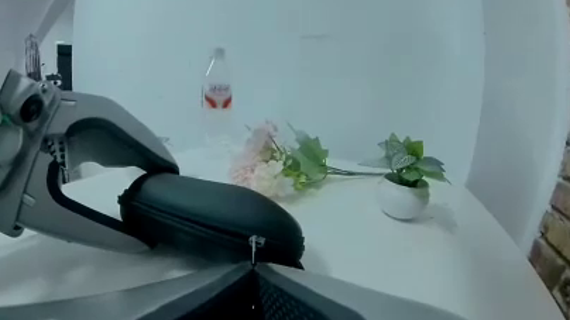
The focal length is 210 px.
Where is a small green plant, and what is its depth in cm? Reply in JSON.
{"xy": [405, 161], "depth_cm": 19.2}
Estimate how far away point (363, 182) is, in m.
0.323
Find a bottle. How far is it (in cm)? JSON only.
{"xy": [217, 83], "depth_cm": 38.5}
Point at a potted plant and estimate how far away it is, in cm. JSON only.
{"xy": [402, 193], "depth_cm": 19.5}
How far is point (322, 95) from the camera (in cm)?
54.0
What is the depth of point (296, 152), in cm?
28.8
